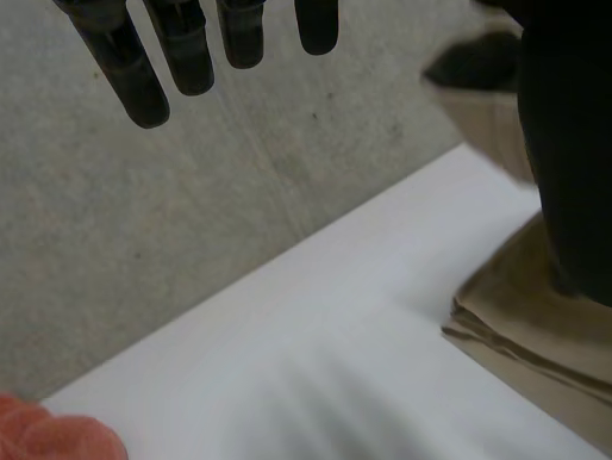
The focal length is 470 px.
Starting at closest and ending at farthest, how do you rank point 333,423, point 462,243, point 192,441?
point 333,423
point 192,441
point 462,243

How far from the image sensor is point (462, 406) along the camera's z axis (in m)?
0.258

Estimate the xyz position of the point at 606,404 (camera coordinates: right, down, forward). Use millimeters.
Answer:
(146, 85, 218)

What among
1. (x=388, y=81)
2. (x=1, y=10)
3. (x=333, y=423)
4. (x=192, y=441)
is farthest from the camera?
(x=388, y=81)

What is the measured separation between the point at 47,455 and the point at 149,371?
0.447ft

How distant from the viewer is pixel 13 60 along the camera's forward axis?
551mm

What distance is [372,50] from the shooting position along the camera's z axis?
0.701 metres

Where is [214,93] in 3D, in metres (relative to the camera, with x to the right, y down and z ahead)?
(-0.121, -0.182, 0.632)

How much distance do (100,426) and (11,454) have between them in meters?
0.061

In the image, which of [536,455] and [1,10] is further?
[1,10]

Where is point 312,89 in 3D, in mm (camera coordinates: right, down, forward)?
(10, -203, 677)

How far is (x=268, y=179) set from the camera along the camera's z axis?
672 mm

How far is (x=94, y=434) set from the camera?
0.380 m

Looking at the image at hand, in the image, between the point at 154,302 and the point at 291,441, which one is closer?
the point at 291,441

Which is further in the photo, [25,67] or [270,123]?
[270,123]

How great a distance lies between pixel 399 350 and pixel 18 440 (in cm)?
35.5

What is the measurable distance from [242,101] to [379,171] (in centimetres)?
23.4

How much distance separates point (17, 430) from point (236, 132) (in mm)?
417

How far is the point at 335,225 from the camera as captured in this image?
0.688m

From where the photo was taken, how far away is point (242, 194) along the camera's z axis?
66.2 centimetres

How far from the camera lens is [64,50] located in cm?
56.7

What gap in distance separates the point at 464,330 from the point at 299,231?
1.333ft

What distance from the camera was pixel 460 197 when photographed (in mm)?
547
